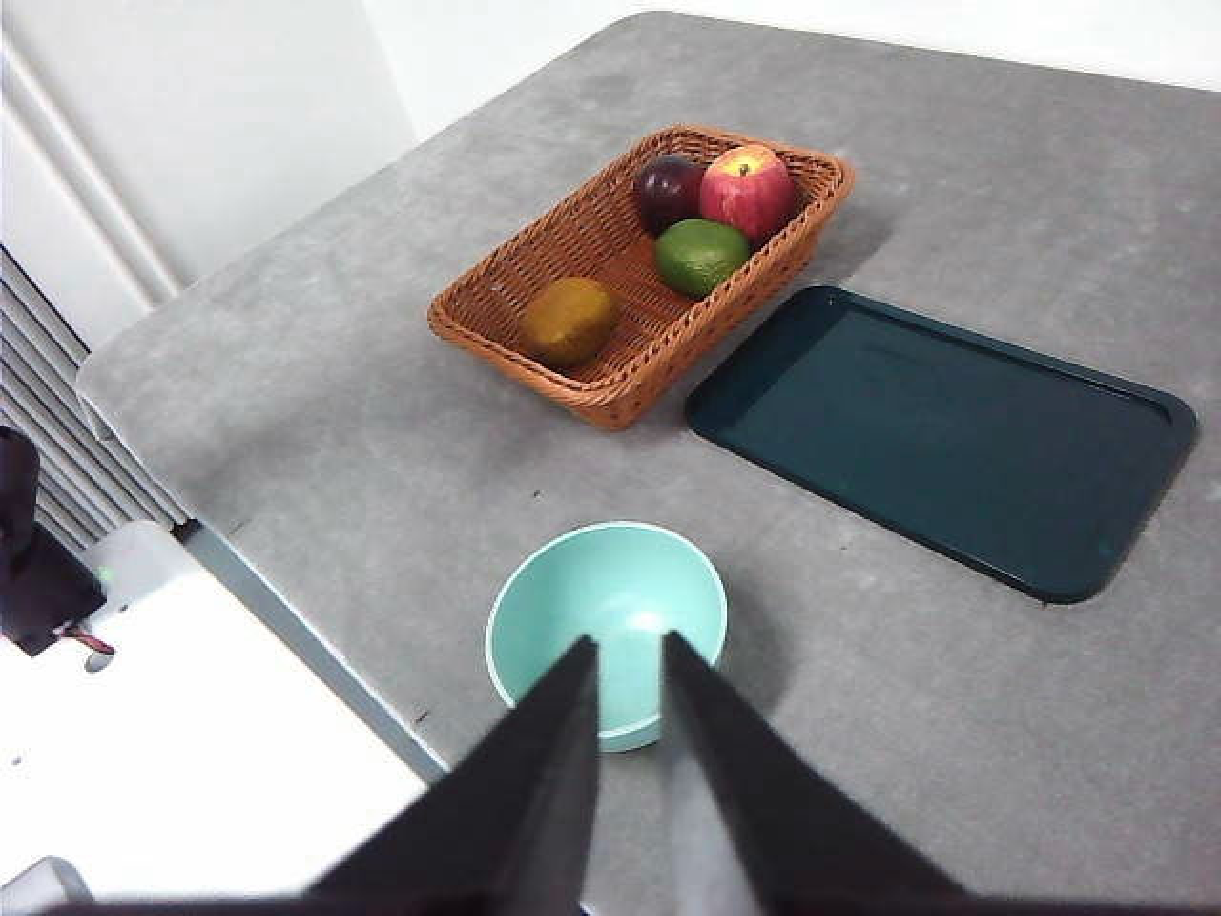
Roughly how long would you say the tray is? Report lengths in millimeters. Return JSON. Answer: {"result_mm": 268}
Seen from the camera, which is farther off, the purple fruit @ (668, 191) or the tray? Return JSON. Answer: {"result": "purple fruit"}
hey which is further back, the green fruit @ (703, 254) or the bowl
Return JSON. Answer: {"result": "green fruit"}
